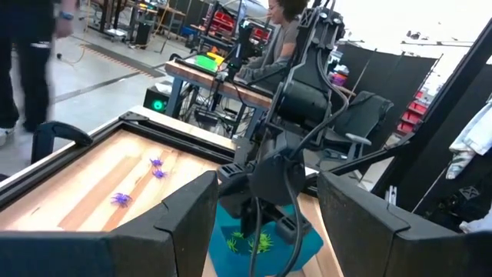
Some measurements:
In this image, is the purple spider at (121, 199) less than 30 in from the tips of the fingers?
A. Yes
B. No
A
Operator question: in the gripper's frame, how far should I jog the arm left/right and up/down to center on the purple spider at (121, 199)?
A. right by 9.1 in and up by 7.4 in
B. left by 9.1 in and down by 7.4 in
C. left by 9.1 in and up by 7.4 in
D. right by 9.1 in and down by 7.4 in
B
